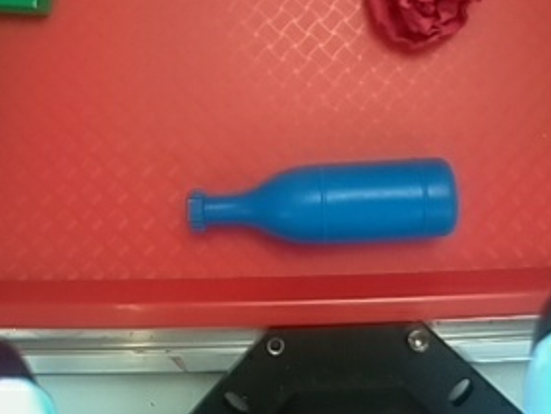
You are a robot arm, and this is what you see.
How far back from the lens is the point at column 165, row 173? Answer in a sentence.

The scene depth at the point at column 165, row 173 is 28.8 centimetres.

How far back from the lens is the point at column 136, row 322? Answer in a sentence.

The scene depth at the point at column 136, row 322 is 28.0 centimetres.

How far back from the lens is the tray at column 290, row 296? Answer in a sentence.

The scene depth at the tray at column 290, row 296 is 27.8 centimetres.

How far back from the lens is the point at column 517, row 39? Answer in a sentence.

The scene depth at the point at column 517, row 39 is 28.0 centimetres.

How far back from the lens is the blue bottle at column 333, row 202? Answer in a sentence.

The scene depth at the blue bottle at column 333, row 202 is 26.2 centimetres.

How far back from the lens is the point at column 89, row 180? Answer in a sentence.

The scene depth at the point at column 89, row 180 is 28.9 centimetres.

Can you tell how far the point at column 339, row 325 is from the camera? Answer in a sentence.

The distance between the camera and the point at column 339, row 325 comes out to 27.9 centimetres.

